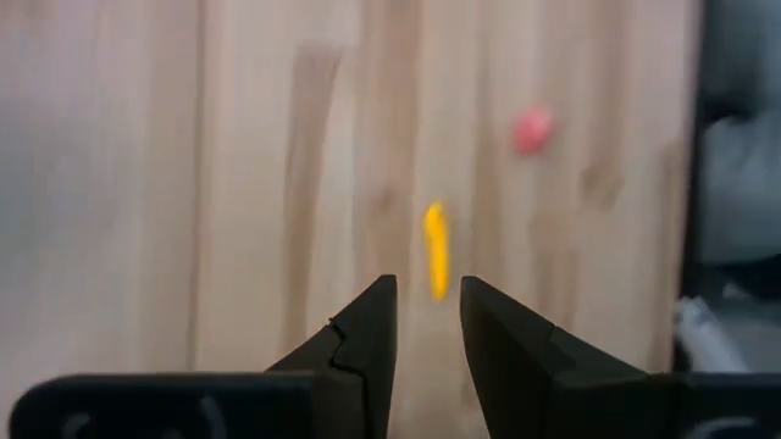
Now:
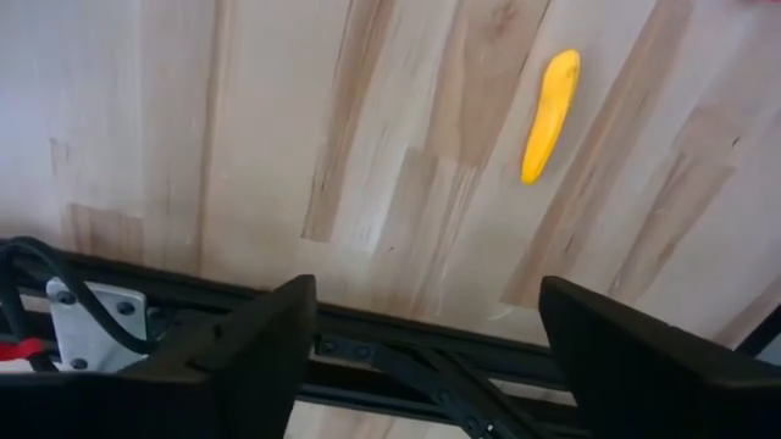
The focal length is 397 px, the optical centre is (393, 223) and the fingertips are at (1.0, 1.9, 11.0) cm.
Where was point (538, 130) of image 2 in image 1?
[434, 259]
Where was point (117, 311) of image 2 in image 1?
out of view
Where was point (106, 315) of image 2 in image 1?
out of view
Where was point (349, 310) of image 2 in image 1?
out of view
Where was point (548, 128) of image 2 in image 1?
[439, 255]
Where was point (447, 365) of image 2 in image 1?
out of view
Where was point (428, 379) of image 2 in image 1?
out of view
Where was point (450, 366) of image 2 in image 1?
out of view
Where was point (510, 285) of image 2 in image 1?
[464, 384]
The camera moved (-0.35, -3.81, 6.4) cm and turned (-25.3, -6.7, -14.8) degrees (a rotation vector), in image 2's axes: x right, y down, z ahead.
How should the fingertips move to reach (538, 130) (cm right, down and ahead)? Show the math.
In image 1: (434, 259)
Lens distortion: small
Without the rotation = (434, 259) rotated by (25.3, 6.7, 14.8) degrees = (498, 95)
Parallax in x = 498 - 538 = -40 px
Pixels from centre = 498 - 393 = 105 px
Depth = (focal length * move right - pixels from centre * move ahead) / parallax = (397 * (-0.35) - 105 * 6.4) / (-40) = (-138.95 - 672) / (-40) = -810.95 / (-40) = 20.3 cm
Right of the camera = (x - centre x) * depth / focal length = (538 - 393) * 20.3 / 397 = 7.4 cm
Down from the camera = (y - centre y) * depth / focal length = (130 - 223) * 20.3 / 397 = -4.8 cm
From the fingertips = (right, down, depth) - fingertips = (7.4, -4.8, 20.3) - (1.0, 1.9, 11.0) = (6.4, -6.7, 9.3) cm
Would closing now pinch that exact spot? no
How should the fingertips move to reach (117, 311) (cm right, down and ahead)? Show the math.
In image 1: out of view, so can't triangulate
Estimated depth: about 21.8 cm
Right of the camera: about -15.4 cm
Down from the camera: about 4.9 cm
From the fingertips = (right, down, depth) - fingertips = (-15.4, 4.9, 21.8) - (1.0, 1.9, 11.0) = (-16.4, 3.0, 10.8) cm
Would closing now pinch that exact spot? no
